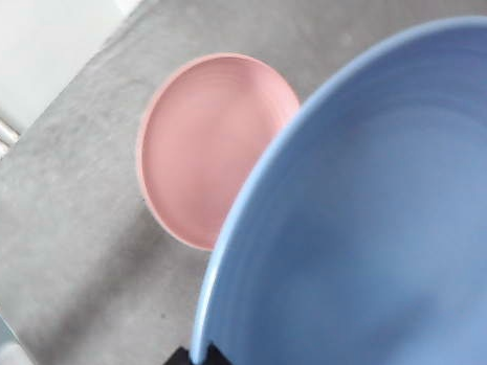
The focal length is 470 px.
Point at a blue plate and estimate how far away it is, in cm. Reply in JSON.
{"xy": [361, 293], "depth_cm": 16.5}
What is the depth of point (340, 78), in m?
0.13
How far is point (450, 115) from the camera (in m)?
0.16
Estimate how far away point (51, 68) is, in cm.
132.9
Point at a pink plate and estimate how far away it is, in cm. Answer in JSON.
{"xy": [218, 112], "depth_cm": 49.7}
